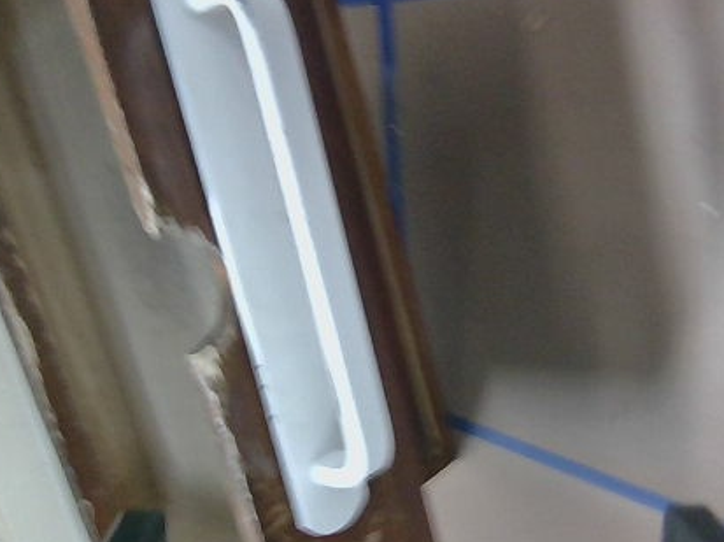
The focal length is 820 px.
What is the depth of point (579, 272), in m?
0.371
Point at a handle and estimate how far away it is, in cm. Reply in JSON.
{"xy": [230, 44], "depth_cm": 25.1}
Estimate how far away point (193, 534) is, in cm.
37.1
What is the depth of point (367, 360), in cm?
25.3
